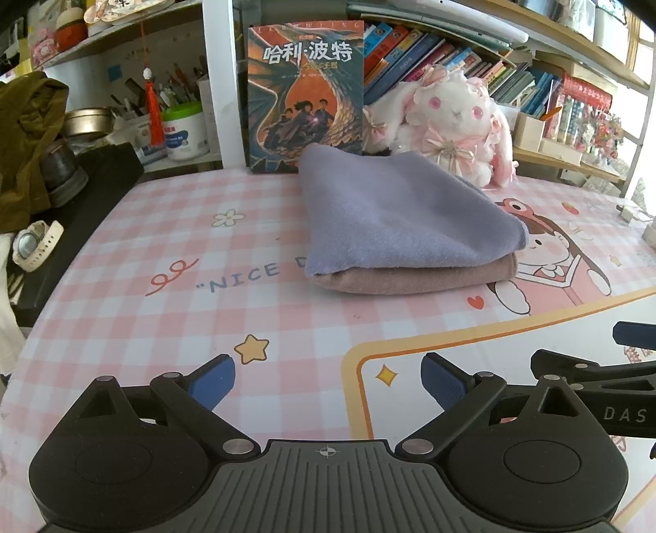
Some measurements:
Prompt: Can you see a large book? (yes/no)
Response: yes

Prompt: The pink checked desk mat @ column 164, row 312 is how far from the surface at column 491, row 340? Roughly is fine. Don't use digits.
Response: two hundred seventy-four millimetres

